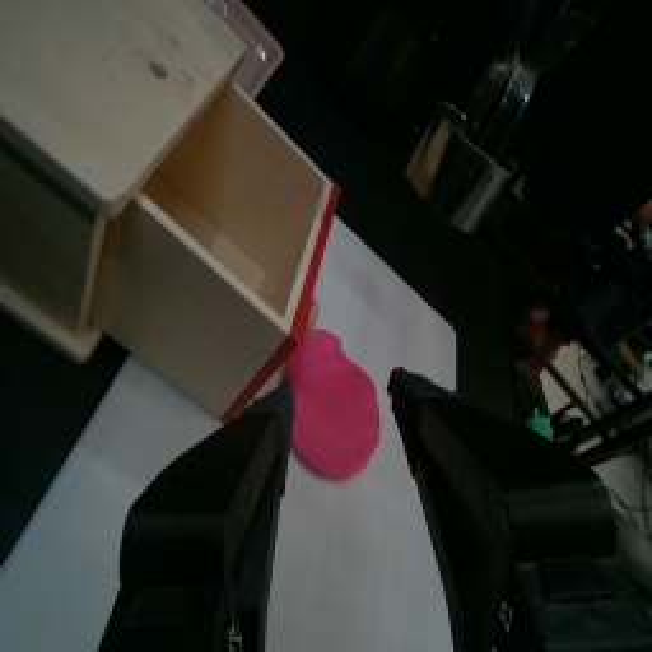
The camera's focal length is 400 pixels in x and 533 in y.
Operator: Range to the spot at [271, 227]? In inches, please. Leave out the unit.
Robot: 11.6
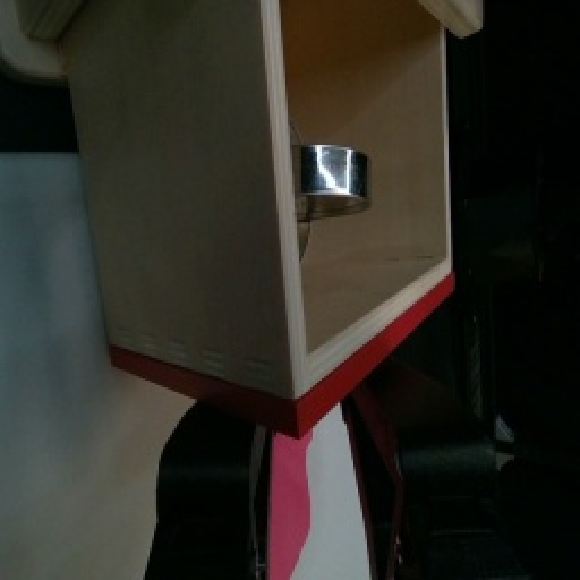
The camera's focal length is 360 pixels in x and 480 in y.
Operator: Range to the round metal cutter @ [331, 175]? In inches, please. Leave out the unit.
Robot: 4.6
